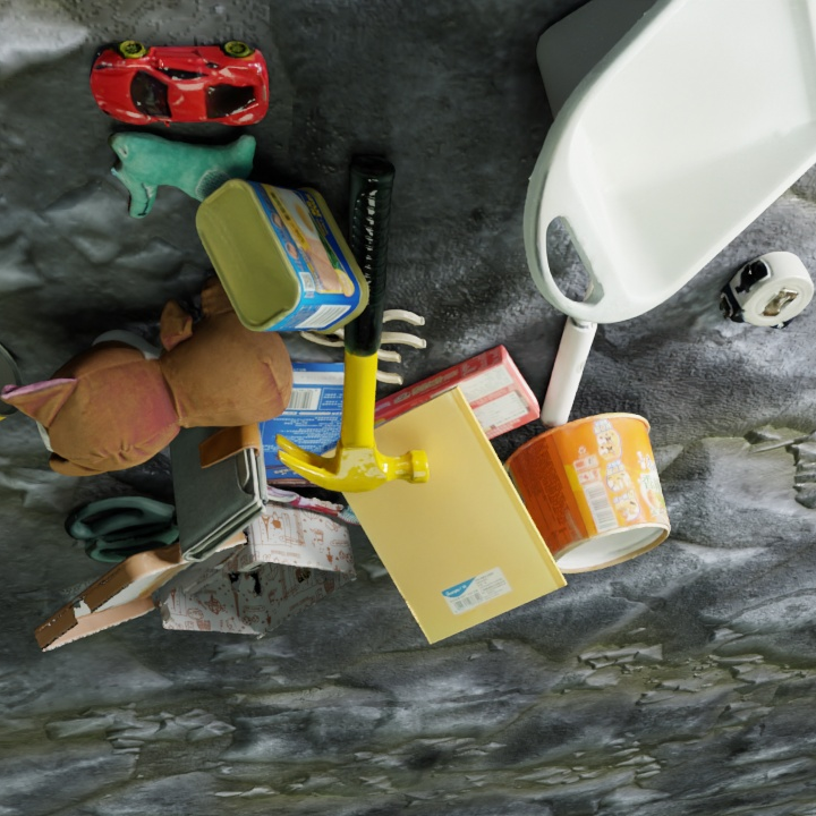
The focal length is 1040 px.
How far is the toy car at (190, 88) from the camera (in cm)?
63.5
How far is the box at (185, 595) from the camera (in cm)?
98.4
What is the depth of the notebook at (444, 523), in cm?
93.2
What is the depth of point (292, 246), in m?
0.664
